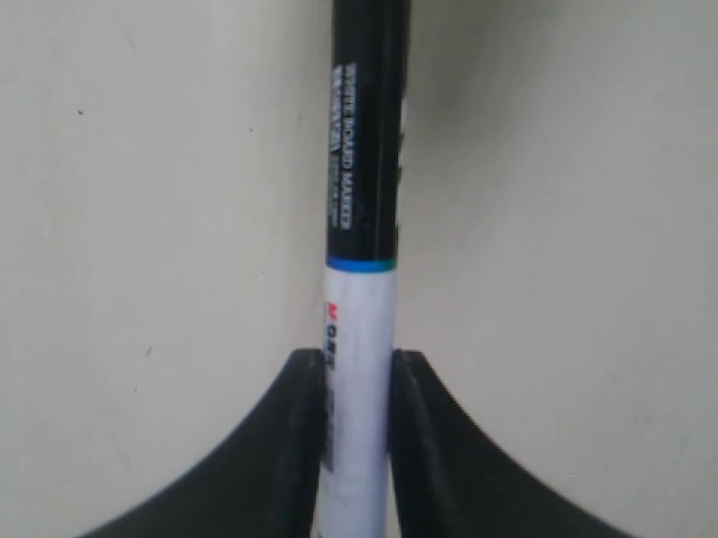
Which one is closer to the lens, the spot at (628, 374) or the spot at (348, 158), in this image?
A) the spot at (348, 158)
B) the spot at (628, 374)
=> A)
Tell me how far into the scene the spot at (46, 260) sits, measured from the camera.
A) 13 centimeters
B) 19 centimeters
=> B)
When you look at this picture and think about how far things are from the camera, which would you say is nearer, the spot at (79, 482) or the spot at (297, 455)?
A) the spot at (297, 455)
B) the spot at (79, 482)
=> A)
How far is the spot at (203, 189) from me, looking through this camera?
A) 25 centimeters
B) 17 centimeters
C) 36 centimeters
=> B)
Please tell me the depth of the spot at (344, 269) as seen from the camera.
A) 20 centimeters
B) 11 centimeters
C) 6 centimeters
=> B)
